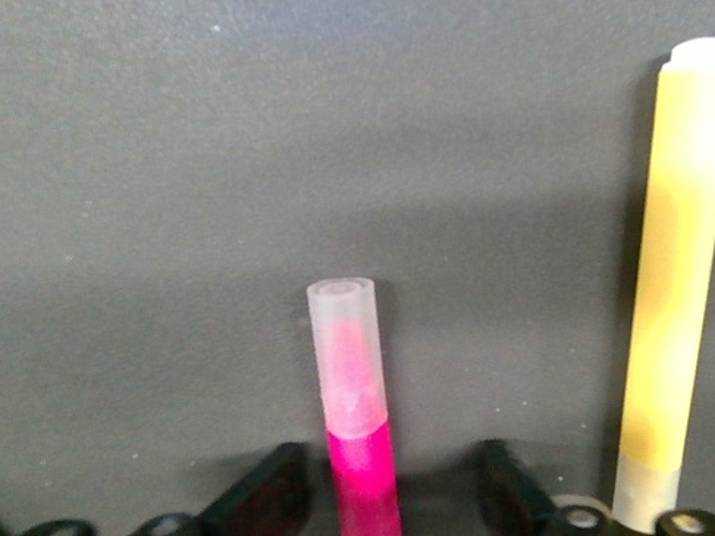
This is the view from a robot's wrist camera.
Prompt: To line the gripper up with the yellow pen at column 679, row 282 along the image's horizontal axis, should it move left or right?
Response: right

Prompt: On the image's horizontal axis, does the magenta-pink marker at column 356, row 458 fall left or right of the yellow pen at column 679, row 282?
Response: left

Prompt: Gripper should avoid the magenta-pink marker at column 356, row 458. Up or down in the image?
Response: down

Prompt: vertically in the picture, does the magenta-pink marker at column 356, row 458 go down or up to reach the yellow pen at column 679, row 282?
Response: up

